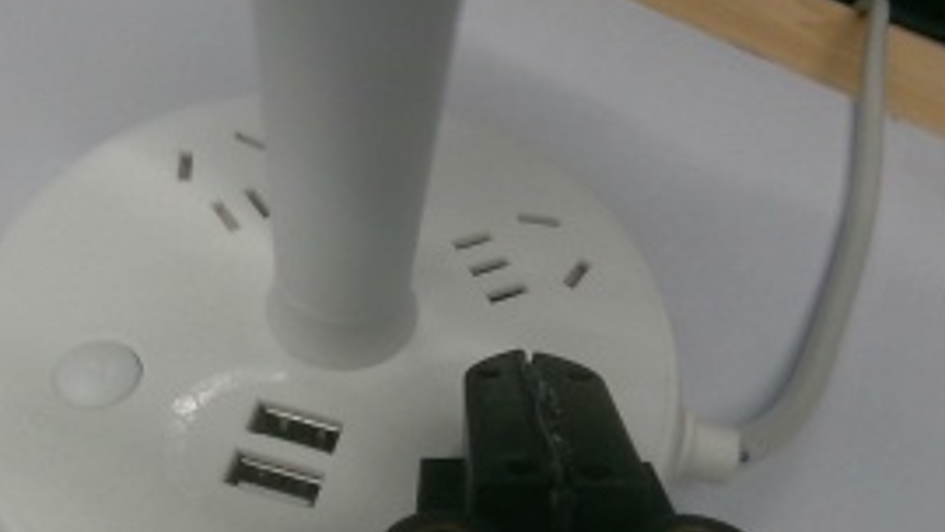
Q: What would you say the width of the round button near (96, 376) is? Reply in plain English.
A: A gripper closing on the round button near (96, 376) needs an opening of about 0.013 metres.
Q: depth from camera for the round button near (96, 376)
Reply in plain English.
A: The estimated depth of the round button near (96, 376) from the camera is 0.113 metres.
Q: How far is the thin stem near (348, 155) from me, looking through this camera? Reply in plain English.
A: The thin stem near (348, 155) sits 0.089 metres from the camera.
